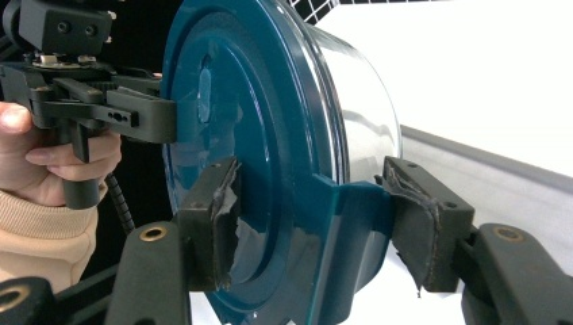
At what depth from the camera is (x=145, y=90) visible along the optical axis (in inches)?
8.43

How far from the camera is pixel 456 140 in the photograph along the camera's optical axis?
1.305ft

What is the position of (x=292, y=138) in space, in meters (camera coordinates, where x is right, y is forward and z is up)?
(0.002, 0.077, 0.006)

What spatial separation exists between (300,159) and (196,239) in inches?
1.22

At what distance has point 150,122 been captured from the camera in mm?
153

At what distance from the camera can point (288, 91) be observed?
0.252 ft

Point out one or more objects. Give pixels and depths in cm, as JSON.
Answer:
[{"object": "container", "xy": [270, 136], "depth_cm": 8.2}]

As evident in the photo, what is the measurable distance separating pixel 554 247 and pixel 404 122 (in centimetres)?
24.3

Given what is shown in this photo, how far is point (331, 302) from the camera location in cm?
7.4

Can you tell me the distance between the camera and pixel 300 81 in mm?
75

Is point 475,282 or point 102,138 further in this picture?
point 102,138

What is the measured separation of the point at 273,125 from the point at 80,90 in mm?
141

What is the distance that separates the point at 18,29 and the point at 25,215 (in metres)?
0.16

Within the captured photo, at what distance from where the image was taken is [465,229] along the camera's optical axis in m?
0.07

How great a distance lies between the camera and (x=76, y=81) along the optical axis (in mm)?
186

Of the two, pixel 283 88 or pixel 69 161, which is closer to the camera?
pixel 283 88

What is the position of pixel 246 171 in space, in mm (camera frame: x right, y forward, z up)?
(-13, 94, -3)

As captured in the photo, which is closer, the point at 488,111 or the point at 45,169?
the point at 45,169
